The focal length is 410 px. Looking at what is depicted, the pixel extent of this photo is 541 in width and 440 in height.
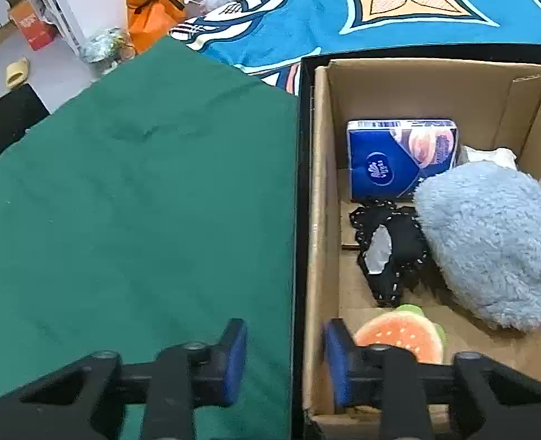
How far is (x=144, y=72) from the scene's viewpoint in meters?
0.459

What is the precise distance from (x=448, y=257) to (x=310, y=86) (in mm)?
220

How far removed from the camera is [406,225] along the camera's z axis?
0.731ft

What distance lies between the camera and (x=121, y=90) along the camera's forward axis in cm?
44.9

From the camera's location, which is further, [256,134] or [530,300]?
[256,134]

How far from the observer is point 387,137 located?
24.8cm

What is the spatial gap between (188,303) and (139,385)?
7.78 inches

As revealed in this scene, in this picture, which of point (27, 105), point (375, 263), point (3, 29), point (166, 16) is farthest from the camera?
point (3, 29)

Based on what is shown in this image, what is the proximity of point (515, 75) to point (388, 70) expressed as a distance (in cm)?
8.2

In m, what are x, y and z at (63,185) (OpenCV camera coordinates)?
(-0.210, -0.036, 0.382)

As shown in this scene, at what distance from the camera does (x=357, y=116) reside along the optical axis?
0.260m

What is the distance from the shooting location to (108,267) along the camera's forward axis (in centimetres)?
31.6

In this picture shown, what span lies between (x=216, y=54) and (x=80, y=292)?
29.7 centimetres

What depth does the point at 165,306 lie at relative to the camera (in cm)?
28.7

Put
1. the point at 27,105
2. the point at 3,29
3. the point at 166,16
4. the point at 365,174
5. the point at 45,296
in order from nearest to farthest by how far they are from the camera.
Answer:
the point at 365,174 < the point at 45,296 < the point at 27,105 < the point at 166,16 < the point at 3,29

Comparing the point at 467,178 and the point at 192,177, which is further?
the point at 192,177

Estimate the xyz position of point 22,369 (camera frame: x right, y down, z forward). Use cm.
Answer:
(-20.7, 12.2, 28.0)

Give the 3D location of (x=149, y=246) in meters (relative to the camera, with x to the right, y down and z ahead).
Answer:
(-0.097, 0.021, 0.319)

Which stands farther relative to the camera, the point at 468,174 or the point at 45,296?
the point at 45,296

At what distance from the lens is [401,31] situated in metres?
0.406

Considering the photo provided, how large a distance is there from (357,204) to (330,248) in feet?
0.301

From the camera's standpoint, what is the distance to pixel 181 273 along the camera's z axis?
300mm

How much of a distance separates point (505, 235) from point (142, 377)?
6.64 inches
